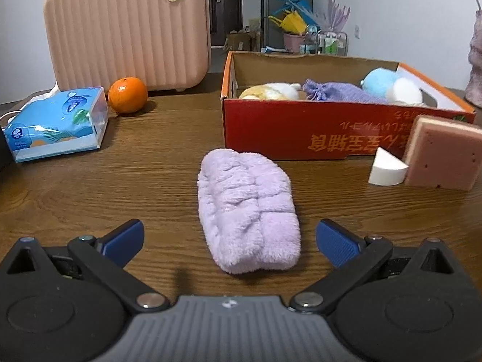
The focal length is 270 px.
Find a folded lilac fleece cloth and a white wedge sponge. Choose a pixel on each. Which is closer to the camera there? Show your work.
Folded lilac fleece cloth: pixel (249, 213), depth ≈ 16.8 cm
White wedge sponge: pixel (386, 168), depth ≈ 23.6 cm
Comparison: 16.8 < 23.6
Closer to the camera: folded lilac fleece cloth
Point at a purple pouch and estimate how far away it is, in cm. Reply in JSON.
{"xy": [334, 92], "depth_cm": 37.3}
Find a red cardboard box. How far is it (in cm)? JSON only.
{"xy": [305, 133], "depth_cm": 26.4}
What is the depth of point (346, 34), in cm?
179.8
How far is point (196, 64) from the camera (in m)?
0.44
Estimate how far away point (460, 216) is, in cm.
19.4
